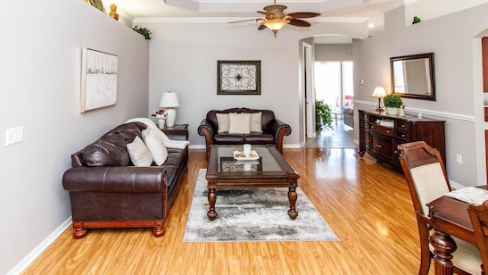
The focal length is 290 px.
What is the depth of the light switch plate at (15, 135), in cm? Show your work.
Opposite edges: (22, 126), (5, 145)
Real size: about 19.7 cm
Size in pixels = sqrt((22 - 5)^2 + (145 - 126)^2) = 25 px
Distance = focal length * real size / size in pixels = 290 * 19.7 / 25 = 228.5 cm
